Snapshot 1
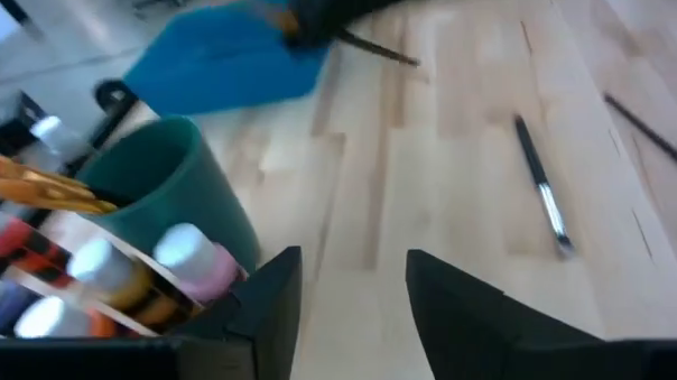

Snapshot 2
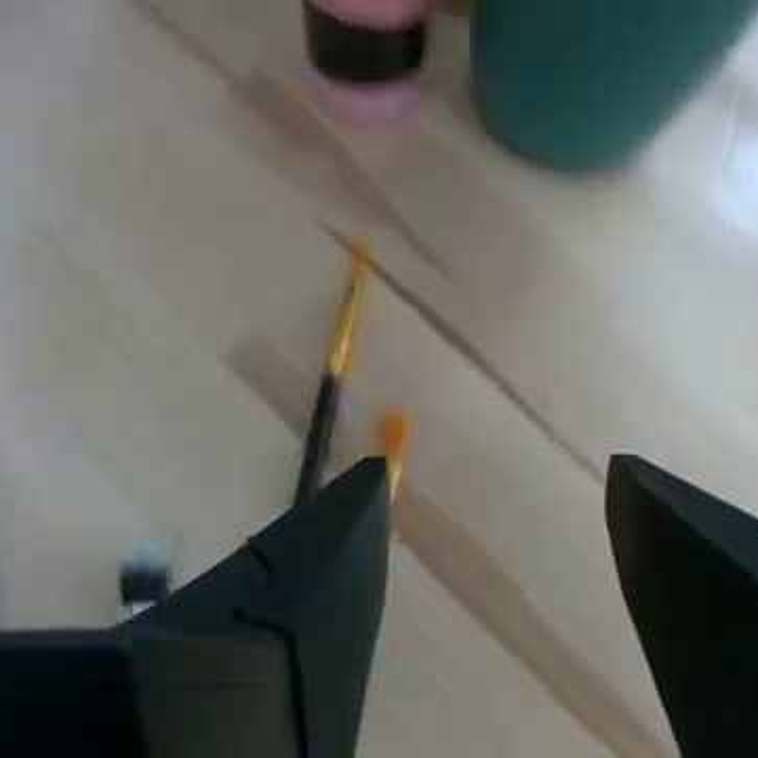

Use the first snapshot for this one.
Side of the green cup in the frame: left.
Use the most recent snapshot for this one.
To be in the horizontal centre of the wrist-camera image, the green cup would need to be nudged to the left.
